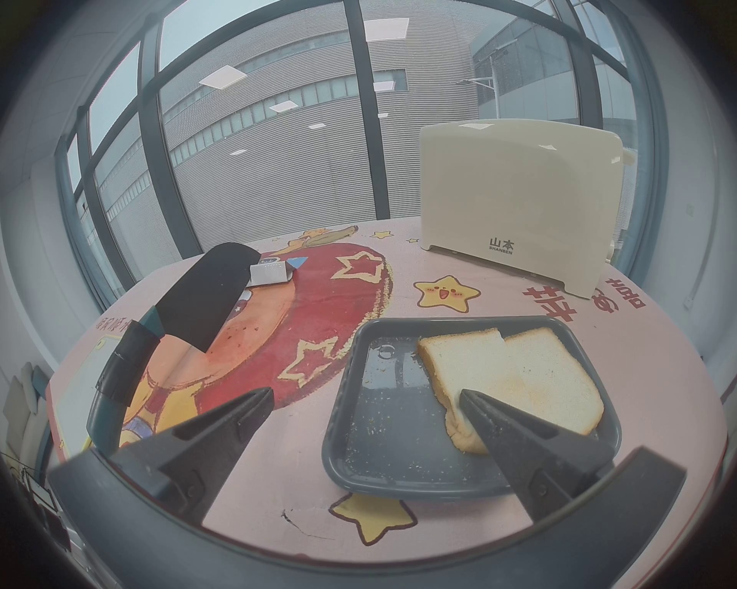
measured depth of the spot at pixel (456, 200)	20.4 cm
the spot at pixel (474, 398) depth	8.2 cm
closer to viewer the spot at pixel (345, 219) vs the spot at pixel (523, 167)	the spot at pixel (523, 167)
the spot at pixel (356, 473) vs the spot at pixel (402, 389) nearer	the spot at pixel (356, 473)
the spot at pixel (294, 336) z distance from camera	16.6 cm
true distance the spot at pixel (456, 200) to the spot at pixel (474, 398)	20.8 cm
